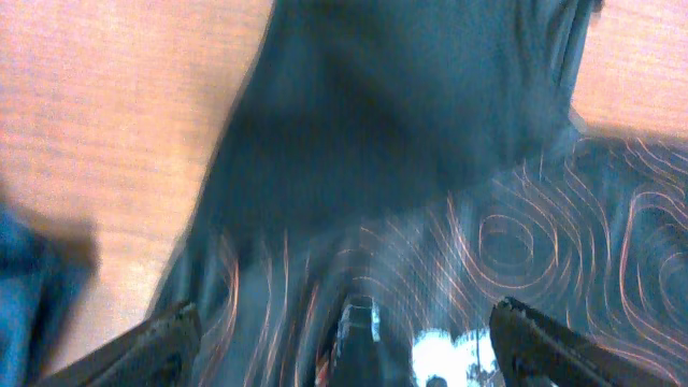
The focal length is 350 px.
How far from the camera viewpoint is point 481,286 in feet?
0.65

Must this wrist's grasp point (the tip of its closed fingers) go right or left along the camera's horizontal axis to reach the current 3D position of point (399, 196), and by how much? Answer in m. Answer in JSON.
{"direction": "right", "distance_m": 0.030}

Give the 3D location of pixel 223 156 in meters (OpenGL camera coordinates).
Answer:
(-0.064, 0.020, -0.181)

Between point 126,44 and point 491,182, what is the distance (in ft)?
0.69

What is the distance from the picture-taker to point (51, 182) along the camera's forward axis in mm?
168

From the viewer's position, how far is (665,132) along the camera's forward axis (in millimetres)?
222

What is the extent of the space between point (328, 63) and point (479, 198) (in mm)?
114

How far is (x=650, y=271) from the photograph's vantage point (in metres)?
0.21

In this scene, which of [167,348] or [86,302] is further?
[86,302]

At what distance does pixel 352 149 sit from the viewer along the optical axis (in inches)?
7.51

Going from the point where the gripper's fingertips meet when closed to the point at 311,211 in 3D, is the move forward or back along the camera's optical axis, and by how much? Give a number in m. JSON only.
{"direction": "forward", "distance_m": 0.090}

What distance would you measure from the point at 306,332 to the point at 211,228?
73 millimetres

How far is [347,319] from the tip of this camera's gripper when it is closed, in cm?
9.6

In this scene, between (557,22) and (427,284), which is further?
(557,22)

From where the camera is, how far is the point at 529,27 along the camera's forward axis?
212 millimetres

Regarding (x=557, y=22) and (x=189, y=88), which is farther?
(x=557, y=22)

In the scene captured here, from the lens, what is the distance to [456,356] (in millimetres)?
192

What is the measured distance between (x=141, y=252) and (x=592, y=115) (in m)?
0.27

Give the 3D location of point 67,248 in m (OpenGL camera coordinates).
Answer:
(-0.135, -0.026, -0.167)

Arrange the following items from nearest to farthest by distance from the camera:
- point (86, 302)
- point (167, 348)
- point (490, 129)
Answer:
point (167, 348) → point (86, 302) → point (490, 129)

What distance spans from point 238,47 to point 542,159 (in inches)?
7.31

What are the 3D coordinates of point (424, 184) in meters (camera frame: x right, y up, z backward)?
(0.044, 0.006, -0.196)

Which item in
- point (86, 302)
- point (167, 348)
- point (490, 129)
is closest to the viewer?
point (167, 348)

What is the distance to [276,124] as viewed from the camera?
18.6 cm

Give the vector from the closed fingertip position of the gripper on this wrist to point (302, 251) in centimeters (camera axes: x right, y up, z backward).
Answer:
(-2.2, 0.4, -8.8)

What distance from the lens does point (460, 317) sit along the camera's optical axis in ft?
0.64
